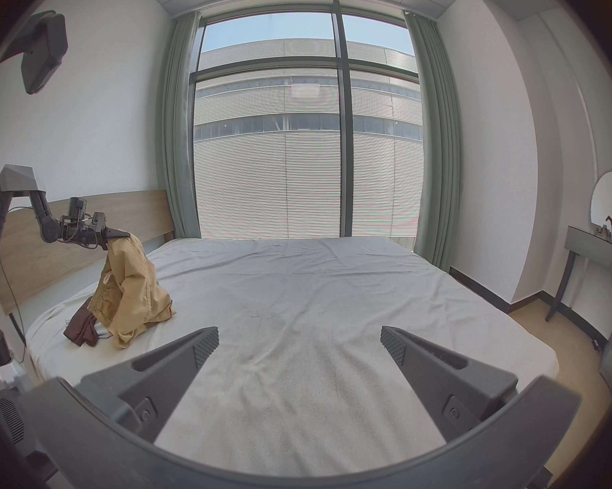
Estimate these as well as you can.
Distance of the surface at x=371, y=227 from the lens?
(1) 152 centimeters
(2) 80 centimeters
1
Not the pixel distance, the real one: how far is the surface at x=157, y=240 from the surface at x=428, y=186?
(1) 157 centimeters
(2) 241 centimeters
2
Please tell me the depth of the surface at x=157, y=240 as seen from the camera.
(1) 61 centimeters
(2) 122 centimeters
2
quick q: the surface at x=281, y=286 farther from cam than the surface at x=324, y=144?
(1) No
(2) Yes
1
